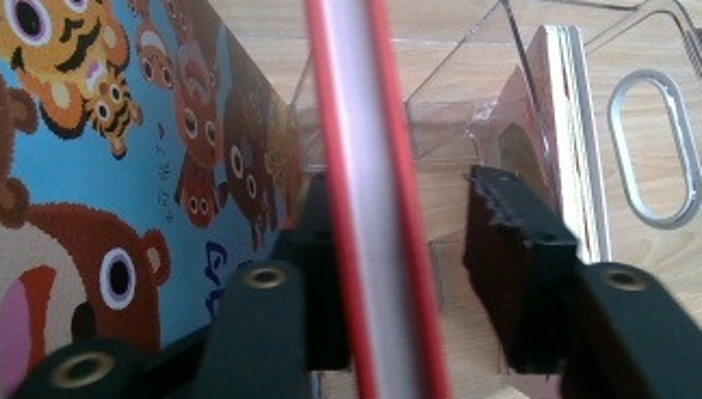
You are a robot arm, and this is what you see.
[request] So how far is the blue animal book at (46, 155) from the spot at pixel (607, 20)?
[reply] Approx. 273 mm
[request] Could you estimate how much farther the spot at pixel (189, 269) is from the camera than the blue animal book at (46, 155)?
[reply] Approx. 44 mm
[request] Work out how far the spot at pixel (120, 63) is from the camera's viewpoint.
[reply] Approx. 100 mm
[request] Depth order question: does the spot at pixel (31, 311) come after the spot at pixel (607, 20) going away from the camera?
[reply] No
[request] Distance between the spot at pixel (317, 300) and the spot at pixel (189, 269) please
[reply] Approx. 50 mm
